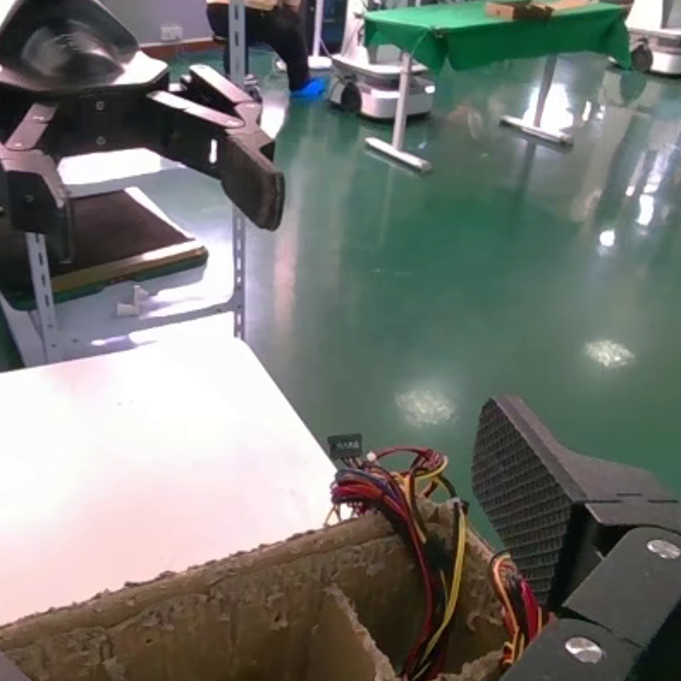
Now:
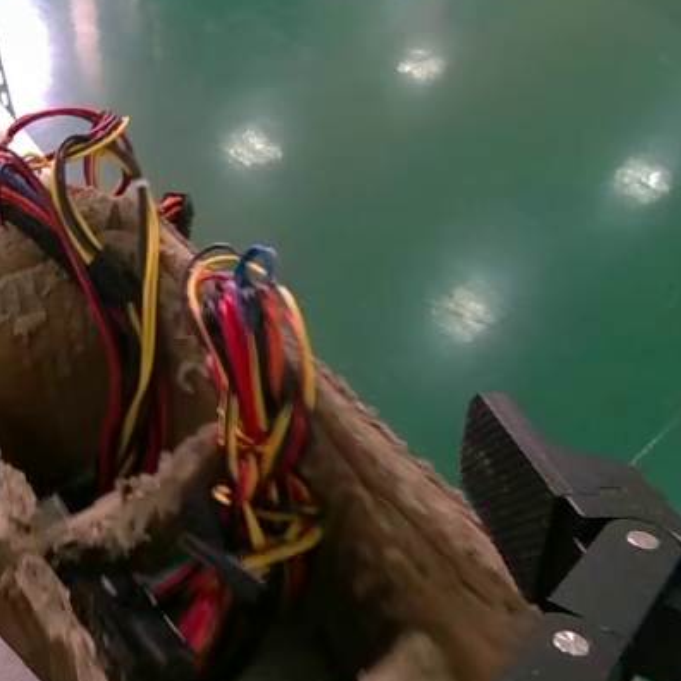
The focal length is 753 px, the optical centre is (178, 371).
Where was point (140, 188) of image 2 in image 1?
[455, 502]
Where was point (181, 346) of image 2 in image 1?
[472, 601]
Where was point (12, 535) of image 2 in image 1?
out of view
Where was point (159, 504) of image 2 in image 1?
out of view
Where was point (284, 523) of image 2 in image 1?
out of view
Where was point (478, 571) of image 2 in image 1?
out of view
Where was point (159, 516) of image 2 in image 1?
out of view
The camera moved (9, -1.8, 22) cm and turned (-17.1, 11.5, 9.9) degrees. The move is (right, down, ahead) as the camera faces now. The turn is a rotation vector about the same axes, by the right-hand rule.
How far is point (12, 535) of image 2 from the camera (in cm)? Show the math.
Same point in image 1: out of view, so can't triangulate
Estimated depth ≈ 21.5 cm
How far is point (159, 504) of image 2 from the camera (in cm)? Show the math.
Same point in image 1: out of view, so can't triangulate
Estimated depth ≈ 23.3 cm
